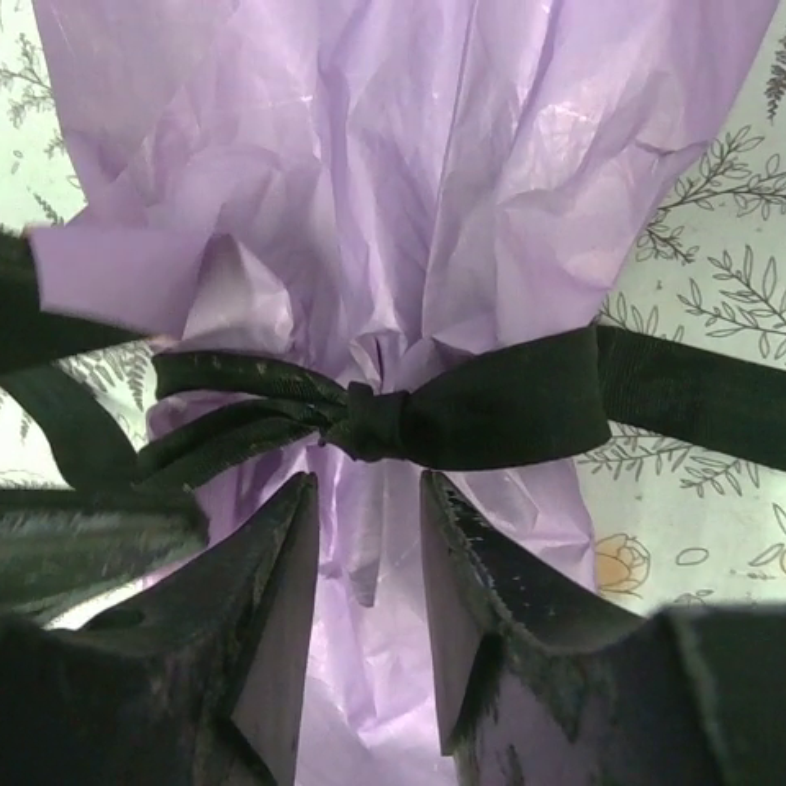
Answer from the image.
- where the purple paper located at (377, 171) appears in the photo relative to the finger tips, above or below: Above.
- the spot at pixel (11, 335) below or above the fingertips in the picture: Above.
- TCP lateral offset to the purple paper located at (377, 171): 0.2 cm to the right.
